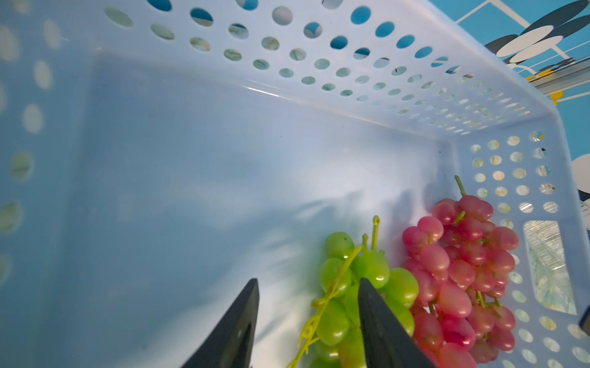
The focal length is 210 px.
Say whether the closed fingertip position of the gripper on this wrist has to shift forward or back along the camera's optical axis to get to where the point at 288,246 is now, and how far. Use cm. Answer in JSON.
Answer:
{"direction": "forward", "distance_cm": 3.0}

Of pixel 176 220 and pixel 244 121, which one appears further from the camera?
pixel 244 121

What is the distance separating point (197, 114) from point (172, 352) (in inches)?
4.21

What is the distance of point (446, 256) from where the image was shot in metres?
0.146

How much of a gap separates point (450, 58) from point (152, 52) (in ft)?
0.523

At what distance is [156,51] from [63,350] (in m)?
0.122

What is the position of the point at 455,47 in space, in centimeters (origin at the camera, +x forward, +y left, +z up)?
(11.1, -8.1, 6.3)

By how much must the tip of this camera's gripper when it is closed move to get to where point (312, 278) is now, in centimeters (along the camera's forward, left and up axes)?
(3.5, -0.5, -1.2)

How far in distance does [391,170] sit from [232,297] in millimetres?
147

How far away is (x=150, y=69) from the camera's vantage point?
10.3 cm

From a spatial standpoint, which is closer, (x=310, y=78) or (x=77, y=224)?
(x=77, y=224)

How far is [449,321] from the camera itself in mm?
132

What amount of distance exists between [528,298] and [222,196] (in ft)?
0.895

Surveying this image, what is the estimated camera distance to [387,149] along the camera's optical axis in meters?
0.179

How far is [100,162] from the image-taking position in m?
0.090

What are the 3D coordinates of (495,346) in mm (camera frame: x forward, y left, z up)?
(192, -176, -152)

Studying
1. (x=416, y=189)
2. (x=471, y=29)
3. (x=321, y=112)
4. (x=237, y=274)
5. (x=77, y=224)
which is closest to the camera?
(x=77, y=224)

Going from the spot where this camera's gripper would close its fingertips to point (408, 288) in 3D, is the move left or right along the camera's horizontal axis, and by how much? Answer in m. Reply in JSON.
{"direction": "right", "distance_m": 0.061}

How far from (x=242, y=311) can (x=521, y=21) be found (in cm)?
39.6

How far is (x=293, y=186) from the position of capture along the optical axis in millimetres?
133

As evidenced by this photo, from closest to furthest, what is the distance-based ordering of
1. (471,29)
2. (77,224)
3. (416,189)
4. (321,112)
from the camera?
(77,224) → (321,112) → (416,189) → (471,29)

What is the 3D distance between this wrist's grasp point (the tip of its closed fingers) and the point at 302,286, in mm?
35

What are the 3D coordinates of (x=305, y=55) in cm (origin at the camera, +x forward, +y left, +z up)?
(11.0, 0.0, 5.9)

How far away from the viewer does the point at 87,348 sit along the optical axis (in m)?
0.081

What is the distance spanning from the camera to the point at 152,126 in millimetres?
101

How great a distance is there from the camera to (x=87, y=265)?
8.4 centimetres

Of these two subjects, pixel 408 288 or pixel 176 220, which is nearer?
pixel 176 220
